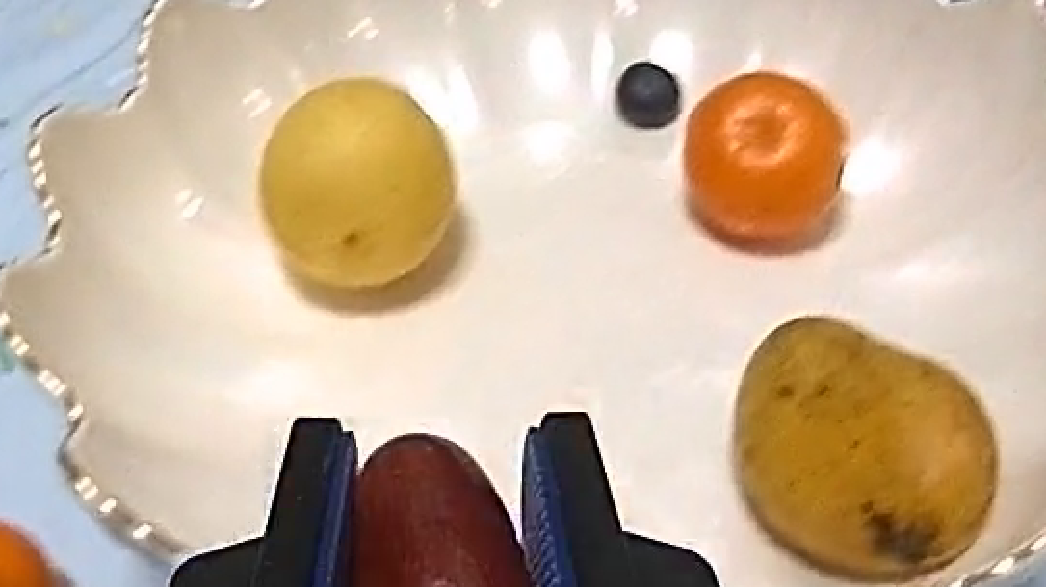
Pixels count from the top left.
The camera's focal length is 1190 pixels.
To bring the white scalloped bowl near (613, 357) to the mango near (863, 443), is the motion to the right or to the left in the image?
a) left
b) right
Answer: b) right
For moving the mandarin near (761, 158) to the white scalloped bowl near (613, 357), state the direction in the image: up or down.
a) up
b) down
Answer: b) down
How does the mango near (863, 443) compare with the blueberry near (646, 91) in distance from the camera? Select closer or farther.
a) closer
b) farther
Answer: a) closer
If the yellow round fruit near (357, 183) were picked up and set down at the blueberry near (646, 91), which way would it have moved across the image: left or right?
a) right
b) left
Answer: a) right
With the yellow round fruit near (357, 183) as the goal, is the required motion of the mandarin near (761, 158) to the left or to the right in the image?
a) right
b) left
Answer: b) left
